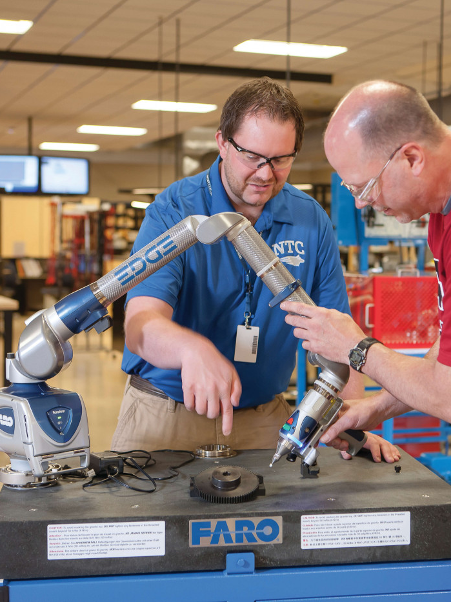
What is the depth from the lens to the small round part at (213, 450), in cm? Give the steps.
Edge pixels: (195, 453), (236, 451)
True size across the line of sight ≈ 8.0 cm
Size in pixels = √((236 - 195)² + (453 - 451)²) = 41 px
Focal length ≈ 770 px
Depth = focal length × true size / size in pixels = 770 × 8.0 / 41 = 150.2 cm
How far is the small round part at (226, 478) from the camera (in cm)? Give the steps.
Edge pixels: (211, 480), (240, 480)
True size across the line of sight ≈ 4.6 cm
Size in pixels = 240 - 211 = 29 px
Depth = focal length × true size / size in pixels = 770 × 4.6 / 29 = 122.1 cm
